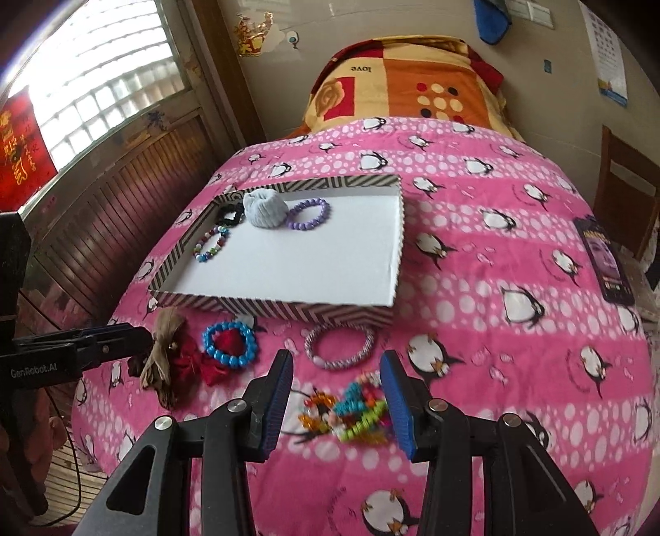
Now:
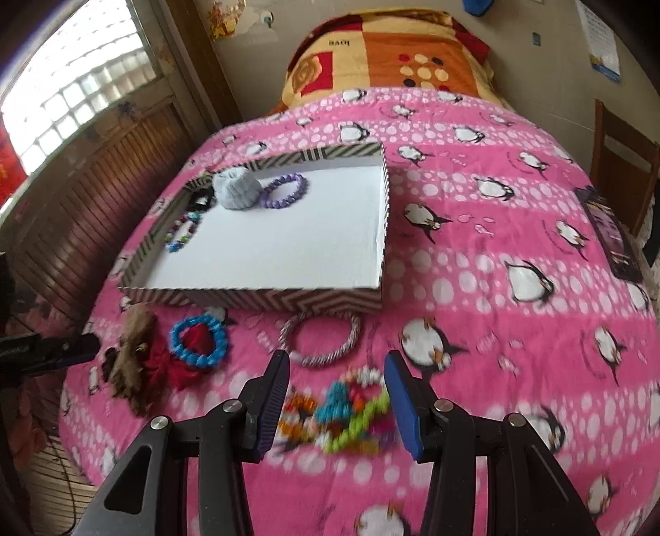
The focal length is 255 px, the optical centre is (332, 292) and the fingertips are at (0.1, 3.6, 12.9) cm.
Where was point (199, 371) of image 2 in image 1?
[229, 370]
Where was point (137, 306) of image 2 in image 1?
[169, 309]
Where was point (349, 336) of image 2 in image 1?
[364, 345]
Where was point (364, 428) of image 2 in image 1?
[375, 421]
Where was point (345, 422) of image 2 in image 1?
[359, 416]
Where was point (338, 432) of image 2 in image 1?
[351, 425]
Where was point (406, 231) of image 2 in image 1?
[416, 258]
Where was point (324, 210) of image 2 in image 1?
[345, 234]
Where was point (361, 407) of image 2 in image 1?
[372, 404]
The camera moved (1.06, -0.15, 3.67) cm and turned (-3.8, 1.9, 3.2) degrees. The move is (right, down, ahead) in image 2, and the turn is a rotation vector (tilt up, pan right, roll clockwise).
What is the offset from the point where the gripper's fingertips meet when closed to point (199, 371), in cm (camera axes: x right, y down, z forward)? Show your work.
Same point in image 1: (229, 370)
Lens distortion: too large to triangulate
Depth ≈ 19.1 cm
Right of the camera ≈ -11.5 cm
Down from the camera ≈ 6.8 cm
Offset = (right, down, depth) - fingertips = (-11.5, 6.8, 19.1) - (0.1, 3.6, 12.9) = (-11.6, 3.2, 6.2) cm
Between the fingers? no
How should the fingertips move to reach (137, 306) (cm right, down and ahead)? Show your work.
Same point in image 1: (169, 309)
Lens distortion: too large to triangulate
Depth ≈ 22.1 cm
Right of the camera ≈ -21.5 cm
Down from the camera ≈ 1.6 cm
Offset = (right, down, depth) - fingertips = (-21.5, 1.6, 22.1) - (0.1, 3.6, 12.9) = (-21.6, -2.0, 9.2) cm
Between the fingers? no
